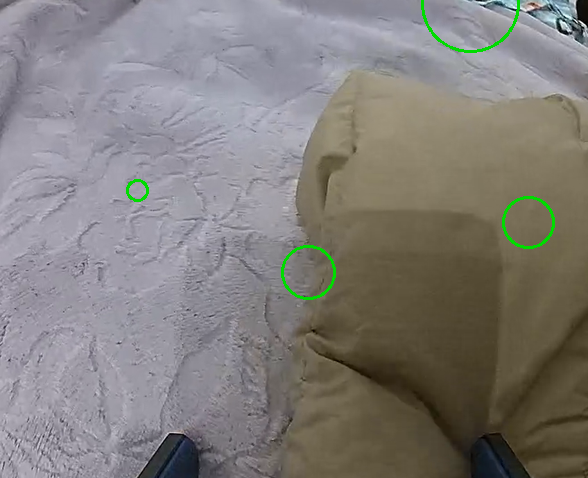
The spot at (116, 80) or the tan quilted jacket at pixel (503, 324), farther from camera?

the spot at (116, 80)

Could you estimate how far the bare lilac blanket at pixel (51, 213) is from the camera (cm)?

15.8 cm

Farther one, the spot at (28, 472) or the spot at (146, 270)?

the spot at (146, 270)

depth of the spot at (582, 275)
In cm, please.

10.3 cm

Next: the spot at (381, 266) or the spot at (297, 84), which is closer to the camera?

the spot at (381, 266)

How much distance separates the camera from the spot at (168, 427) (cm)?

11.2 cm

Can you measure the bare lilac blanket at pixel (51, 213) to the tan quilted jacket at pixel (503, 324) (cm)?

16.8 cm

